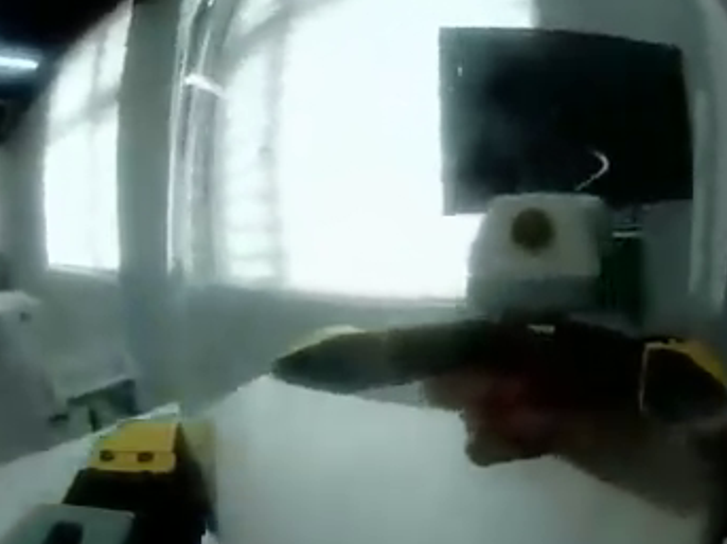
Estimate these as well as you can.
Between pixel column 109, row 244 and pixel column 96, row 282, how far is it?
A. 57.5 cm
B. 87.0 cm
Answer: A. 57.5 cm
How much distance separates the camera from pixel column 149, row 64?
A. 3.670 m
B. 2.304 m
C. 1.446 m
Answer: B. 2.304 m
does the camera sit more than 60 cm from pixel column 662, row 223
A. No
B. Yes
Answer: B. Yes
